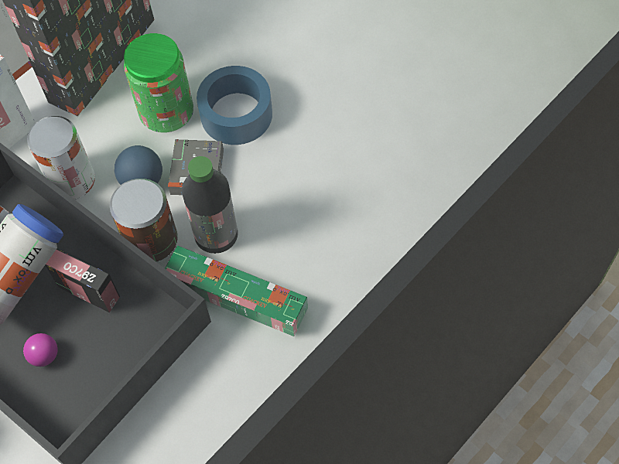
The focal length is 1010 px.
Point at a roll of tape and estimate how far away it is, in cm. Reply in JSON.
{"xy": [227, 86], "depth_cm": 149.4}
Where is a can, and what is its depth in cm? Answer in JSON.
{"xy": [61, 155], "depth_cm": 133.4}
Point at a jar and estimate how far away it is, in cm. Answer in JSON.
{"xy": [23, 253], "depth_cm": 126.0}
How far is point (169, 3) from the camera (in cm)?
159.6
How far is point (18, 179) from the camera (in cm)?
145.1
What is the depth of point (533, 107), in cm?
148.8
